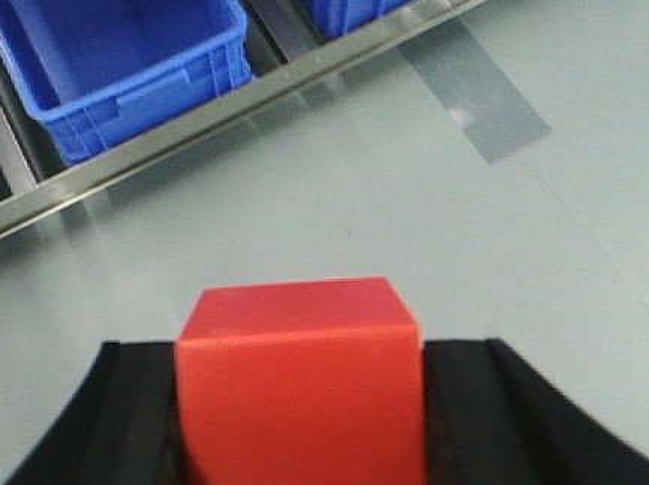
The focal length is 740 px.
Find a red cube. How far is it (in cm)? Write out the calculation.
Location: (302, 373)
Edges: (182, 431), (423, 415)
Apparent span = √((423 − 182)² + (431 − 415)²) = 242 px
Actual span ≈ 3.6 cm
Distance = focal length × actual span ÷ apparent span = 740 × 3.6 ÷ 242 = 11.0 cm
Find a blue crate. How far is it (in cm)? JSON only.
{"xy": [117, 21], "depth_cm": 127.8}
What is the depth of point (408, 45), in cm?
134.0
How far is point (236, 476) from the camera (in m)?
0.11
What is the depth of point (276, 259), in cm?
120.5
